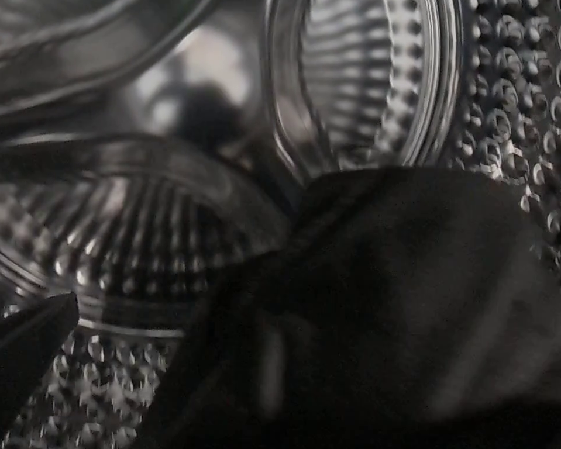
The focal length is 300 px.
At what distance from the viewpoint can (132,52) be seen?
14.1 cm

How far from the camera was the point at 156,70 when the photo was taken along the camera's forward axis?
14.9 cm

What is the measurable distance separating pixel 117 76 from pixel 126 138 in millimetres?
40

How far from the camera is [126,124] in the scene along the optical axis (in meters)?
0.163

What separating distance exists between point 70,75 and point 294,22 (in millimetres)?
149

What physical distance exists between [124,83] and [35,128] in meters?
0.073

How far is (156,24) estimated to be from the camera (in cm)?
13.6

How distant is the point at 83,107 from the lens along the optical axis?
150 millimetres

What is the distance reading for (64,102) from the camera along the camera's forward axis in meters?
0.146

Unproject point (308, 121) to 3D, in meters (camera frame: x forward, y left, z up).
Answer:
(0.206, -0.021, 0.071)

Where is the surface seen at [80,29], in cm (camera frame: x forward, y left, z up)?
(12.8, 11.6, 11.1)

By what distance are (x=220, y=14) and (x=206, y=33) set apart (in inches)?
0.55

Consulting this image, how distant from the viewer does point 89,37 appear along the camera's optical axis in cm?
13.1

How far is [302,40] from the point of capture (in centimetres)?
18.1

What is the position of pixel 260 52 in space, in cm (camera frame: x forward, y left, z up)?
(15.8, 0.9, 9.9)

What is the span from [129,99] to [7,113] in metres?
0.091

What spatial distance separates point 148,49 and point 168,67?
0.051ft

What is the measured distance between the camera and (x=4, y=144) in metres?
0.151
